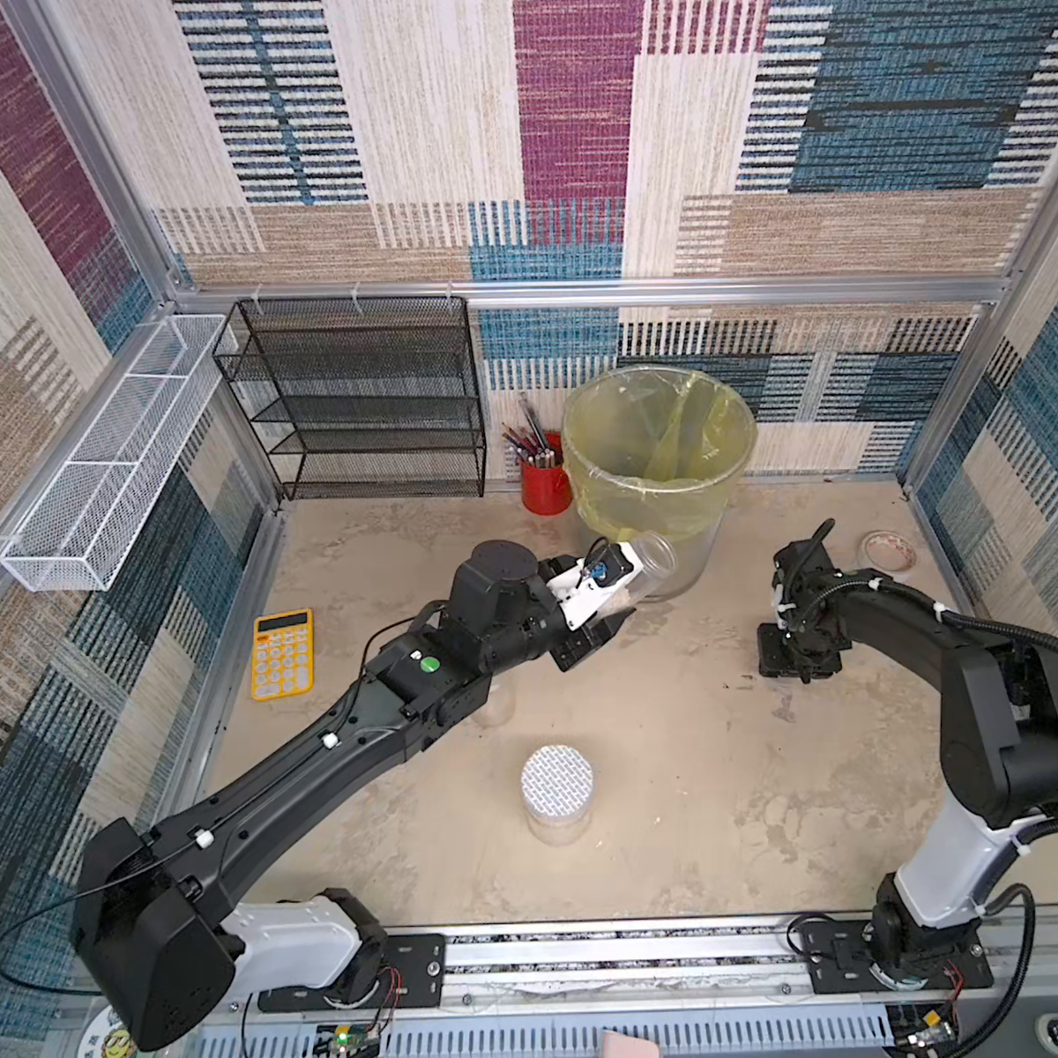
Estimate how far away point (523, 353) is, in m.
1.062
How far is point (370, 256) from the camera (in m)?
0.925
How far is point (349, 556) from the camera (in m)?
1.141
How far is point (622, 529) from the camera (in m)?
0.908
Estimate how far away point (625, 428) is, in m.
1.034
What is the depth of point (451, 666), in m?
0.546
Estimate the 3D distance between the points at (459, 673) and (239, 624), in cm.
71.9
